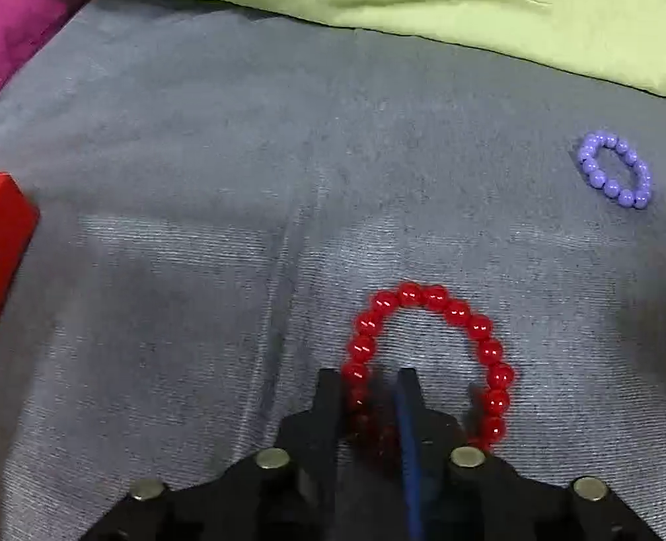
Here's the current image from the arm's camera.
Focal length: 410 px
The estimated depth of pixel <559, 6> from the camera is 24.5 cm.
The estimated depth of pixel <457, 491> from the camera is 6.8 cm.
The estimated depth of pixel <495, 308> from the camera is 13.9 cm.
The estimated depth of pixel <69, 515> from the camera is 9.5 cm.
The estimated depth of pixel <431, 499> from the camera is 6.7 cm.
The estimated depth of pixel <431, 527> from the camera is 6.2 cm.
